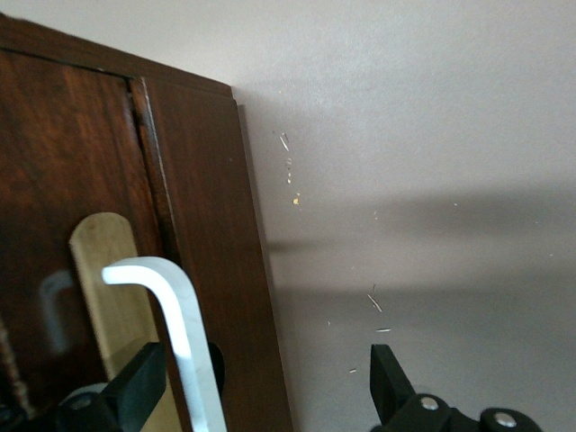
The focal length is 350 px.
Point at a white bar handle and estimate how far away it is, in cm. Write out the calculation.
Pixel: (184, 332)
Edge pixels: (133, 258), (221, 405)
Span in pixels = √((221 - 133)² + (405 - 258)²) = 171 px
Real span ≈ 7.2 cm
Depth = focal length · real span / span in pixels = 350 · 7.2 / 171 = 14.7 cm
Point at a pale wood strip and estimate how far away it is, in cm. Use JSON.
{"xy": [107, 239], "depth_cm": 14.3}
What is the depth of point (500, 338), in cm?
25.4
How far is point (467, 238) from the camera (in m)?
0.246
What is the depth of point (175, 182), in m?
0.187
